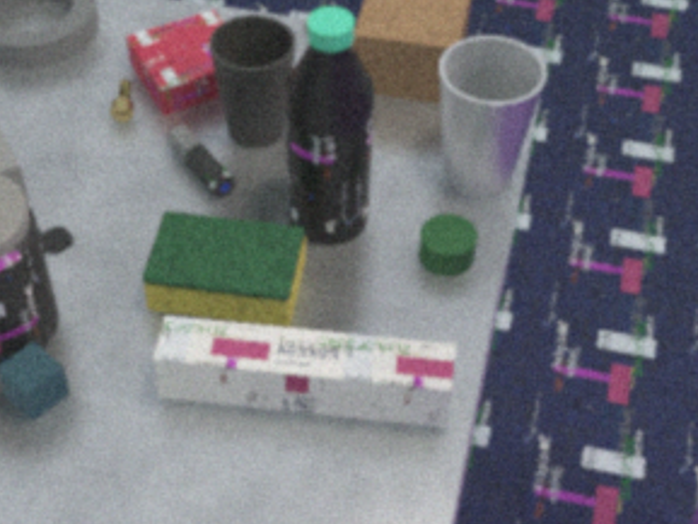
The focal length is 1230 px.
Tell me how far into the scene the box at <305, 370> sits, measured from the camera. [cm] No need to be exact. 79
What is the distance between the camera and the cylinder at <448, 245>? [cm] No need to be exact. 89
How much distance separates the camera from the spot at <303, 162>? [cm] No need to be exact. 86
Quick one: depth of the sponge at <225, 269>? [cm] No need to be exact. 85
